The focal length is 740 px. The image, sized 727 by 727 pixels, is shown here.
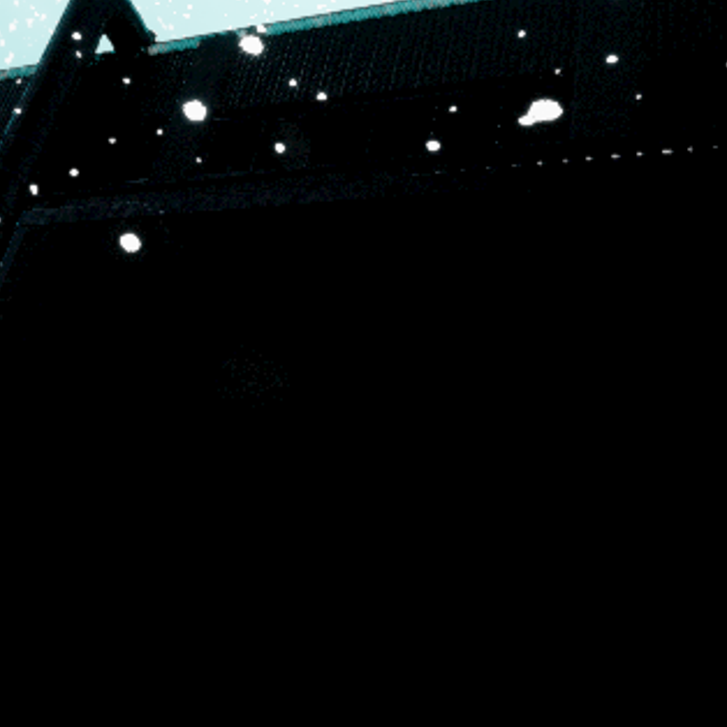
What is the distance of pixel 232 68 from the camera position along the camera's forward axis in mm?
16287

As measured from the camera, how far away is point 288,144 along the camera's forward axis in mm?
14877

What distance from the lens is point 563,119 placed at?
44.5ft

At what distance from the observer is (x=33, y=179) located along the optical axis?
14.1m

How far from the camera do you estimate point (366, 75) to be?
15.1 metres
